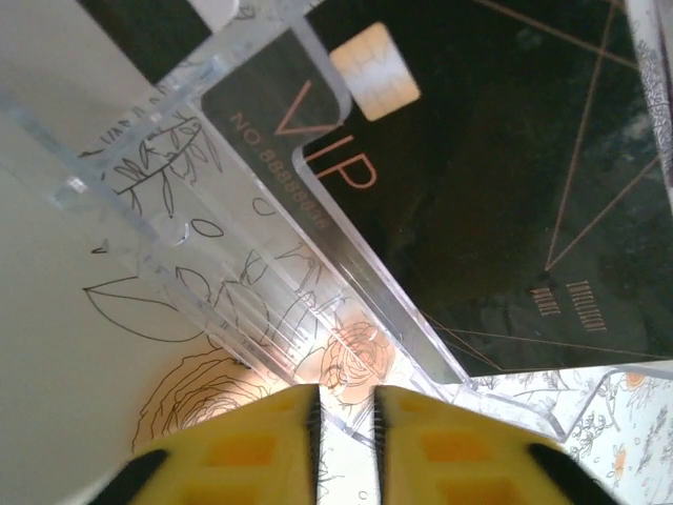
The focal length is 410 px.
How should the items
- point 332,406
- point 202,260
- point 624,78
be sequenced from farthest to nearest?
point 332,406
point 202,260
point 624,78

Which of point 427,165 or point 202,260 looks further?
point 202,260

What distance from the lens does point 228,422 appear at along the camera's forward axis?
0.237 feet

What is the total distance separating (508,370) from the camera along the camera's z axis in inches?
3.67

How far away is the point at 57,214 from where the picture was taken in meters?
0.076

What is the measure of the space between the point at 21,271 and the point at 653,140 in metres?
0.102

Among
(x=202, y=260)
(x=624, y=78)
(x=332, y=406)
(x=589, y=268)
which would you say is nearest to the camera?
(x=624, y=78)

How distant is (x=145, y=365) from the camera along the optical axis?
0.088 metres

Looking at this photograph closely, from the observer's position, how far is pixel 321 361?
0.114m

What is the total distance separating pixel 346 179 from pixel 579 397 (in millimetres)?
207

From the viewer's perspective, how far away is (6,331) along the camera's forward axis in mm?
74

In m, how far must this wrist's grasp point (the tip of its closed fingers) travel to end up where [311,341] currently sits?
0.023

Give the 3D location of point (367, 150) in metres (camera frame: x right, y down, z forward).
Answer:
(0.004, -0.015, 0.062)

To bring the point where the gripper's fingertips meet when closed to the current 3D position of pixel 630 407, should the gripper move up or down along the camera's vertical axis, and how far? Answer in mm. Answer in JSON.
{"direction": "down", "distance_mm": 61}

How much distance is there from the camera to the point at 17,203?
7.2 centimetres

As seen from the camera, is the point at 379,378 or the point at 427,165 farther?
the point at 379,378

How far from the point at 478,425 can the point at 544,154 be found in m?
0.045

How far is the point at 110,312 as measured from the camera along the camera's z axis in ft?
0.273

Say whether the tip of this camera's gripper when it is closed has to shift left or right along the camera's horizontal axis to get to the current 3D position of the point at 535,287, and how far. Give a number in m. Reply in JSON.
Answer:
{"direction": "right", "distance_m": 0.033}

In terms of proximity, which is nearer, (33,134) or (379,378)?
(33,134)

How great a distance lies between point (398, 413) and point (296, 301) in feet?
0.142

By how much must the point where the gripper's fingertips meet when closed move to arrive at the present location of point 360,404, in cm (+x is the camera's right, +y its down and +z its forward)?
(0.4, 1.2, 3.1)

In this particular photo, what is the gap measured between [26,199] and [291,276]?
0.186 feet

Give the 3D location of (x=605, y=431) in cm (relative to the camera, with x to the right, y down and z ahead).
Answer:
(15.3, 10.3, 23.3)

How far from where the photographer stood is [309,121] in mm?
60

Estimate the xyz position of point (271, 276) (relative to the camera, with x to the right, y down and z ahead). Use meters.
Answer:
(-0.017, 0.006, 0.102)

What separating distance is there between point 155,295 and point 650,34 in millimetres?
92
